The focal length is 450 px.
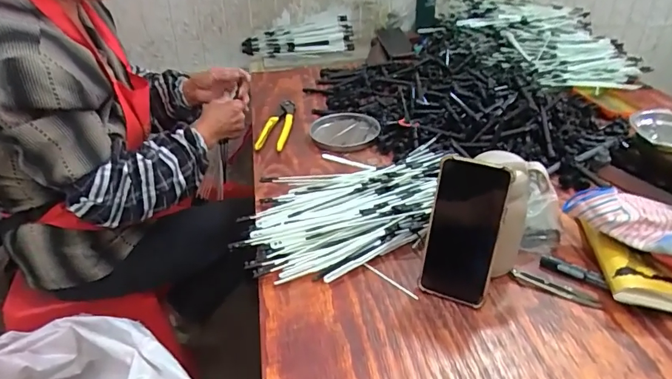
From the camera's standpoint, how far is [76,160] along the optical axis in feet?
2.204

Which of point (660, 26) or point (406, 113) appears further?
point (660, 26)

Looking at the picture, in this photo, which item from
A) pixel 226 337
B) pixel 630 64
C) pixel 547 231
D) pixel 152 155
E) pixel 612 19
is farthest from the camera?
pixel 612 19

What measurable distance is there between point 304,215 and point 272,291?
4.54 inches

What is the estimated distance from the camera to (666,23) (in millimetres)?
1658

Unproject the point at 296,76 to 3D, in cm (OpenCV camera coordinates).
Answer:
(-10.0, -28.4, 113.7)

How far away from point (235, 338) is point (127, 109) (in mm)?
707

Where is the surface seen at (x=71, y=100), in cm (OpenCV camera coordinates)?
(-37.4, -12.6, 64.0)

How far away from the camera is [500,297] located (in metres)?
0.528

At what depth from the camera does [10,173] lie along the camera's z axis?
0.705 m

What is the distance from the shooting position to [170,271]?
856mm

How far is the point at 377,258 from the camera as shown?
0.579 metres

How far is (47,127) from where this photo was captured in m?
0.643

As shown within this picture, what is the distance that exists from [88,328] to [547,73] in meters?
1.066

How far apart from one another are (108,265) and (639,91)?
3.729 ft

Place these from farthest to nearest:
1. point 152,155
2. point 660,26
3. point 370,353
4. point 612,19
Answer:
1. point 660,26
2. point 612,19
3. point 152,155
4. point 370,353

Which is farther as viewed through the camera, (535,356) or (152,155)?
(152,155)

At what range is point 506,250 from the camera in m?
0.549

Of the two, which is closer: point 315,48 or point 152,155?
point 152,155

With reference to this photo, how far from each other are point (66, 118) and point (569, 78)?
0.990 meters

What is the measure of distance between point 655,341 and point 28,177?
0.872 meters

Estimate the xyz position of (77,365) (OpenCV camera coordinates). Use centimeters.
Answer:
(-50.2, 34.1, 87.9)

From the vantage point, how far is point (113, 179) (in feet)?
2.302
